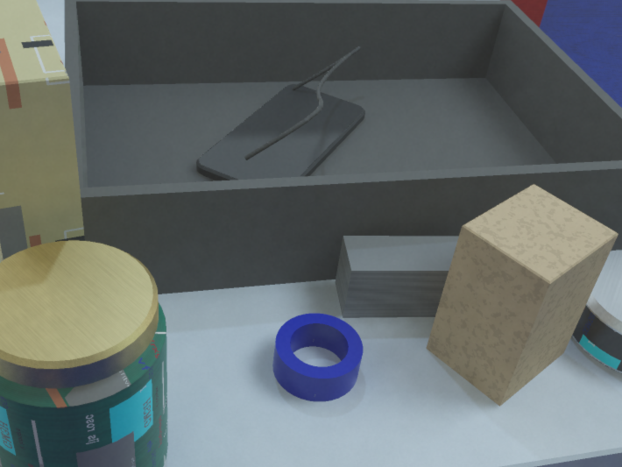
Relative to the camera, the jar at (x=71, y=373) sits at a depth of 11 in.
Between the box at (x=20, y=118) and the phone at (x=291, y=149), the one closer to the camera is the box.
The z-distance from the camera to the surface at (x=181, y=206) is 17 in.
Of the surface at (x=500, y=123) and the surface at (x=449, y=317), the more distant from the viewpoint is the surface at (x=500, y=123).
The distance between the camera and the surface at (x=22, y=194) comes out to 13 in.
The range from the camera to the surface at (x=327, y=138) is 24 in.
In camera coordinates, the surface at (x=244, y=356) has a depth of 17 in.
The distance from the camera to the surface at (x=124, y=162) is 22 in.
